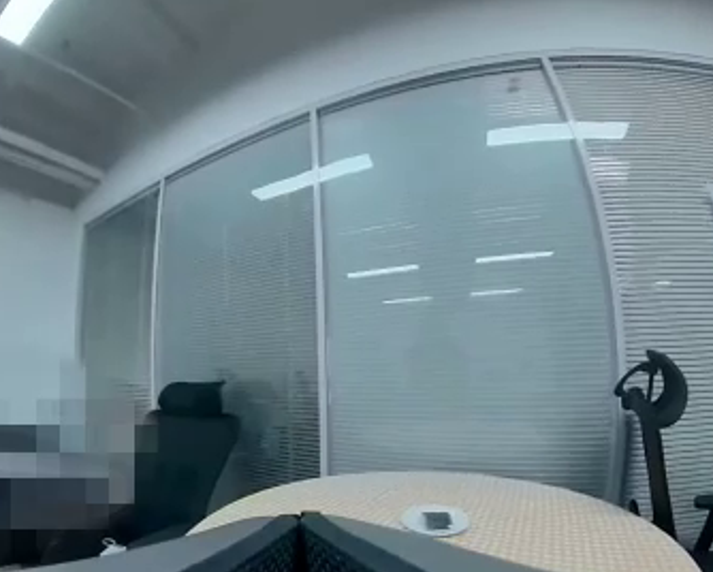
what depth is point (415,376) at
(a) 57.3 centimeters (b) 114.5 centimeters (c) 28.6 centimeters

b

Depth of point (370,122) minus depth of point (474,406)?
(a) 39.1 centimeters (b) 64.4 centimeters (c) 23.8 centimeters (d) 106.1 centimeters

a

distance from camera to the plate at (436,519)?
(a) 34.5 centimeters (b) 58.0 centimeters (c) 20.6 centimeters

b

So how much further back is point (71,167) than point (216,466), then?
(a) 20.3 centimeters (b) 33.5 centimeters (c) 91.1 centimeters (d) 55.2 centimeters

c

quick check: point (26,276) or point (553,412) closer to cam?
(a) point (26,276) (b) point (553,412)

b

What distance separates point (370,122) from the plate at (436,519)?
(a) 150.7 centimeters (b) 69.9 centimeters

a

